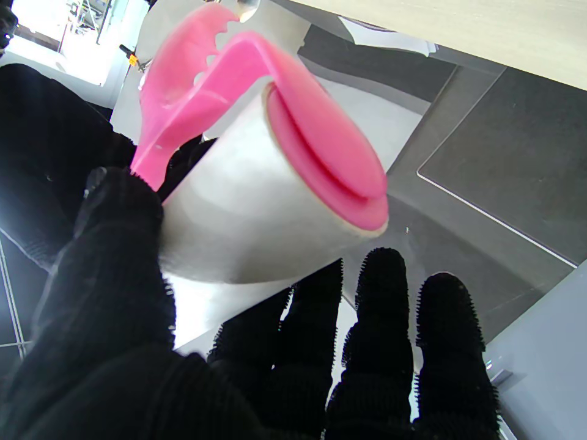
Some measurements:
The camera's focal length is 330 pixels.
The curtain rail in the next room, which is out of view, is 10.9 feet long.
Is the point @ [251, 207] at a shallower depth than point [77, 104]?

Yep.

Depth reading at point [25, 294]?

Close to 2.668 m.

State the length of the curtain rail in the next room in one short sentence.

The curtain rail is 10.9 feet long.

In this picture, how far from the camera is point [247, 375]?

About 0.108 m from the camera.

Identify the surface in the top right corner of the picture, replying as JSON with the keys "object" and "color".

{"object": "tabletop or board", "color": "pale beige"}

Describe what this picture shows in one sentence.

A hand with black fabric-covered fingers holds a white cylinder with pink plastic parts, above a floor of grey tiles.

Hey, which is nearer the camera, point [438, 412] or point [125, 157]?

That would be point [438, 412].

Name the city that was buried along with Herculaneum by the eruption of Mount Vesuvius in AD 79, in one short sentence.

The city was Pompeii.

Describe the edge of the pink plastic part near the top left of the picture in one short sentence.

It has a row of jagged, tooth-like notches.

